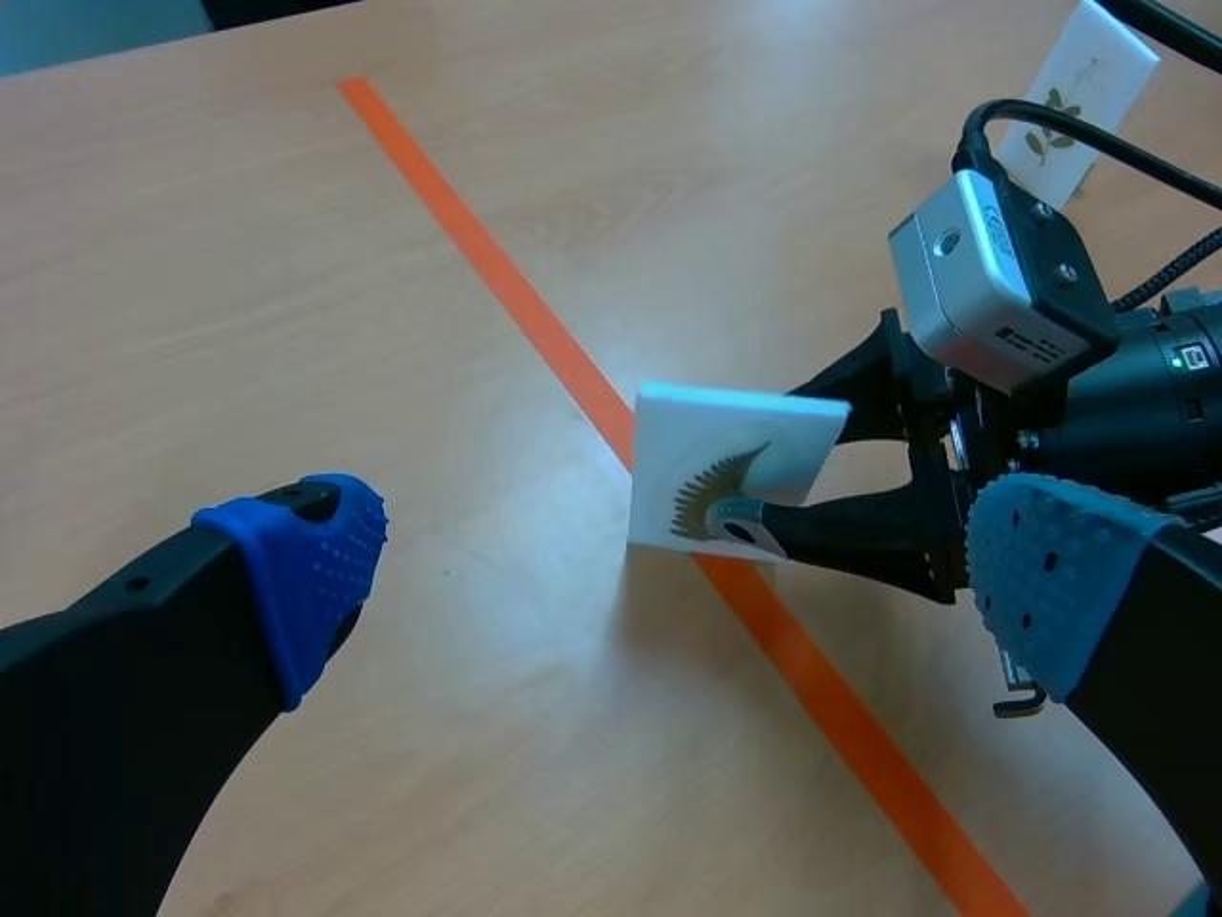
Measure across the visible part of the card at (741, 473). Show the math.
Physical size ≈ 6.1 cm
Opposite edges: (634, 463), (812, 481)
Size in pixels = sqrt((812 - 634)^2 + (481 - 463)^2) = 179 px
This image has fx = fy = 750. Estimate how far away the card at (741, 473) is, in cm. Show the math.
Distance from the camera = focal length * physical size / size in pixels = 750 * 6.1 / 179 = 25.6 cm
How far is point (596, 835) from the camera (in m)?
0.25
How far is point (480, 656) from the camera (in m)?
0.28
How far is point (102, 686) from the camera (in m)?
0.07
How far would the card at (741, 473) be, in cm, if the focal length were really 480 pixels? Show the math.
Distance from the camera = focal length * physical size / size in pixels = 480 * 6.1 / 179 = 16.4 cm
